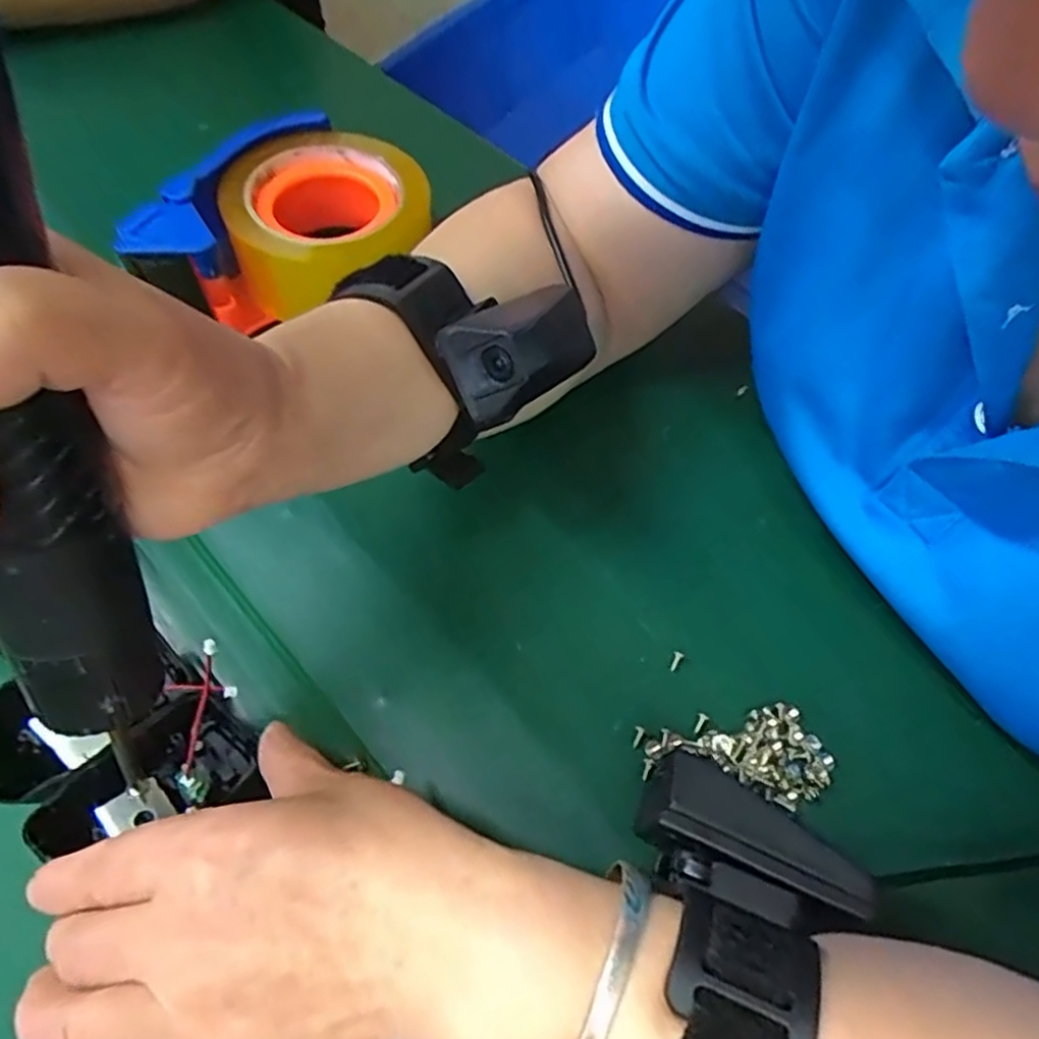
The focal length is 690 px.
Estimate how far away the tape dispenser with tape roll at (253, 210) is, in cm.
36.9
